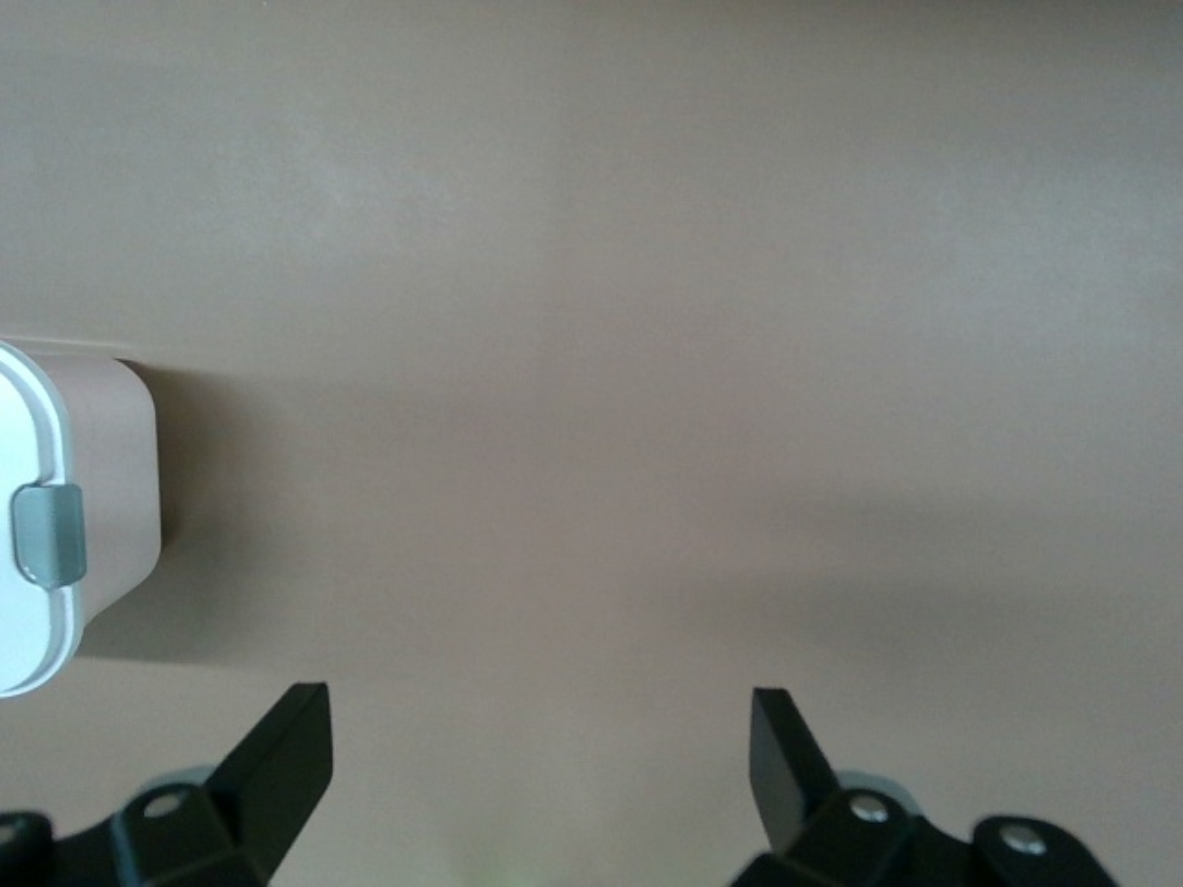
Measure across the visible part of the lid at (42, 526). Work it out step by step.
True size: about 20.3 cm
Edges: (42, 372), (42, 684)
Size in pixels = 684 - 372 = 312 px
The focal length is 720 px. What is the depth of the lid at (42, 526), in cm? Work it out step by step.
Distance = focal length * true size / size in pixels = 720 * 20.3 / 312 = 46.8 cm
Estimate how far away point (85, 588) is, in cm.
46.7
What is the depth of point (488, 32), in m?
0.519
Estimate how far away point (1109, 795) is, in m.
0.632
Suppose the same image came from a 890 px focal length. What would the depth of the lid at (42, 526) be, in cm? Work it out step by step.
Distance = focal length * true size / size in pixels = 890 * 20.3 / 312 = 57.9 cm
